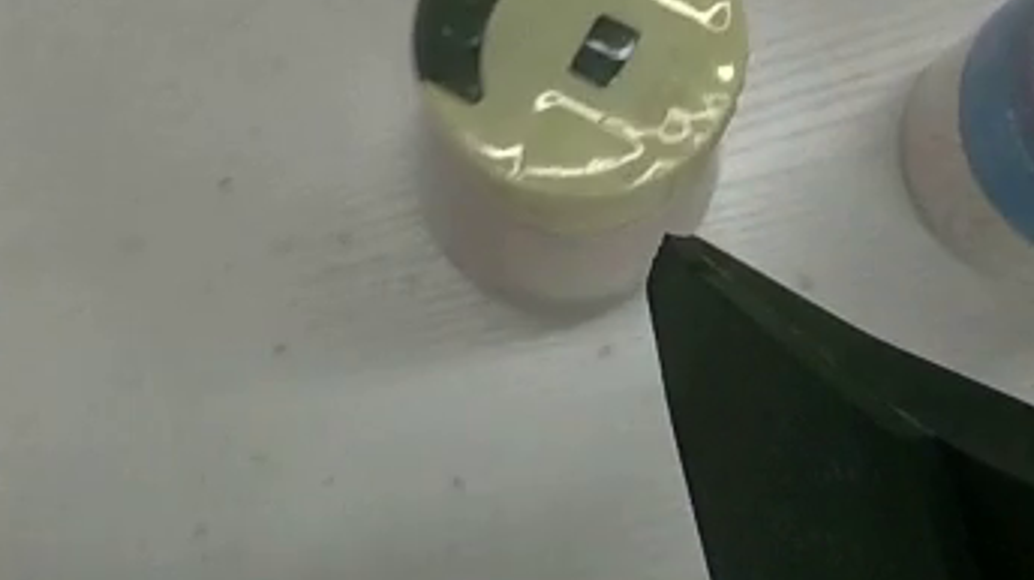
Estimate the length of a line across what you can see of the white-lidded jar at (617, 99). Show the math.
Physical span ≈ 4.3 cm
Endpoints: (422, 99), (737, 99)
Span in pixels = 737 − 422 = 315 px
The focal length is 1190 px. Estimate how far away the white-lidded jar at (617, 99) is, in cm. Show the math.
Depth = focal length × physical span / span in pixels = 1190 × 4.3 / 315 = 16.2 cm
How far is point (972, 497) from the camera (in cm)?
7.2
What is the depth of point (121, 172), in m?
0.28
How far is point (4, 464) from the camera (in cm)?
27.4
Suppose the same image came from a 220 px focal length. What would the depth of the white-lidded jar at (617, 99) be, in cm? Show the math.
Depth = focal length × physical span / span in pixels = 220 × 4.3 / 315 = 3.0 cm
